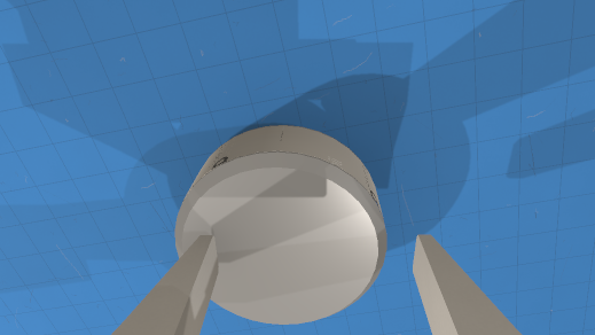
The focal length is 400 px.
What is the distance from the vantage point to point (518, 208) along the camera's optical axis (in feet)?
0.604

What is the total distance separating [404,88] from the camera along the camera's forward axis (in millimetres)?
161

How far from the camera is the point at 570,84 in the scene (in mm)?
157

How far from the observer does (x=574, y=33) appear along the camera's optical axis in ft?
0.486

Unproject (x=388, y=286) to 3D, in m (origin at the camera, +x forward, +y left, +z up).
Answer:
(0.209, -0.048, -0.062)

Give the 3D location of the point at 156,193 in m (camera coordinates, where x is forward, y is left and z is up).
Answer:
(0.189, 0.066, -0.012)

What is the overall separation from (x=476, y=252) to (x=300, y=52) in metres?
0.131

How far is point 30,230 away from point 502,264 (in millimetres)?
236

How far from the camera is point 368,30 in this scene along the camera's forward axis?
15.1cm

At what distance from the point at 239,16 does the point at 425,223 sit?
125 millimetres

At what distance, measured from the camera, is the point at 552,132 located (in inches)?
6.56

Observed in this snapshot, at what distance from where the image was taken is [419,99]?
163 mm

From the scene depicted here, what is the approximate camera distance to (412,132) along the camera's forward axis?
0.556 feet

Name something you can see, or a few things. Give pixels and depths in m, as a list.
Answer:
- can [286,224]: 0.151 m
